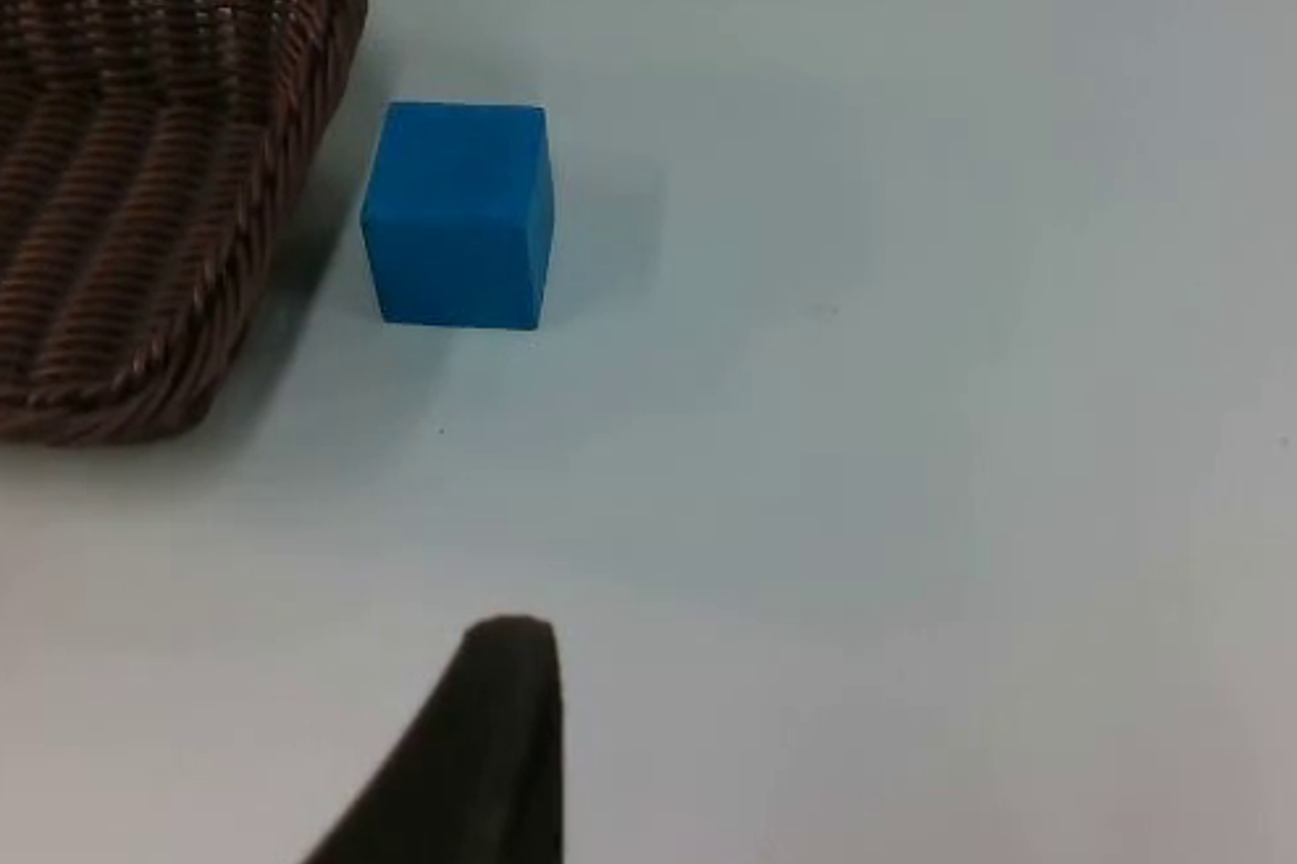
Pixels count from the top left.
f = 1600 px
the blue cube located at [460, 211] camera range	46 centimetres
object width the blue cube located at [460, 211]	6 centimetres
